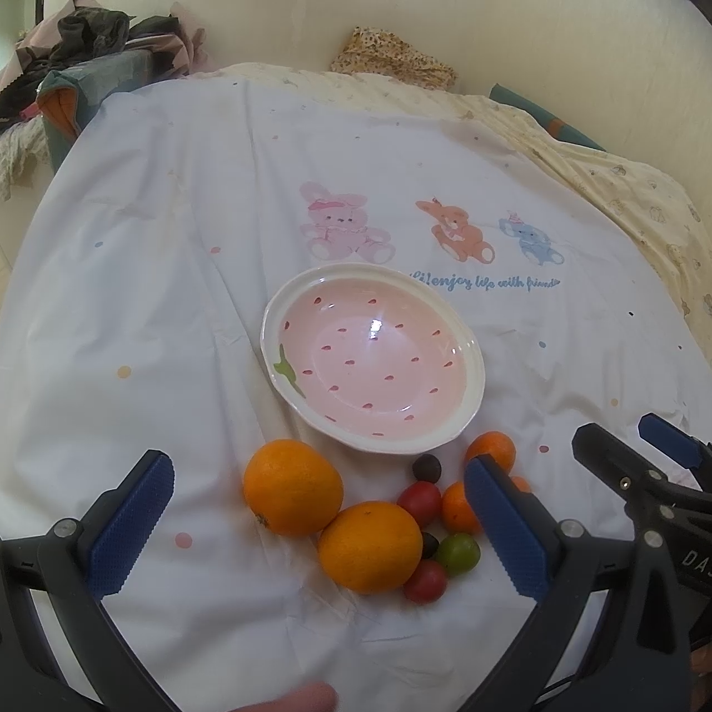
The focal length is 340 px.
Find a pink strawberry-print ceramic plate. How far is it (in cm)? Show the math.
Location: (369, 354)
Opposite edges: (267, 305), (476, 409)
Size in the image = √((476 - 267)² + (409 - 305)²) = 233 px
Physical size ≈ 19.7 cm
Depth = focal length · physical size / size in the image = 340 · 19.7 / 233 = 28.7 cm
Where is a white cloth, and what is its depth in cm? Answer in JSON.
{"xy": [165, 232], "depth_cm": 32.6}
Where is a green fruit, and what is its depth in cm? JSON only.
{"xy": [459, 550], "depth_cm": 18.8}
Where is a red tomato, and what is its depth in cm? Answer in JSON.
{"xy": [422, 500], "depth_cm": 21.4}
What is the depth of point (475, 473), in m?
0.099
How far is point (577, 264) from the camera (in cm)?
45.6
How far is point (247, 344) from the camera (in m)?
0.274
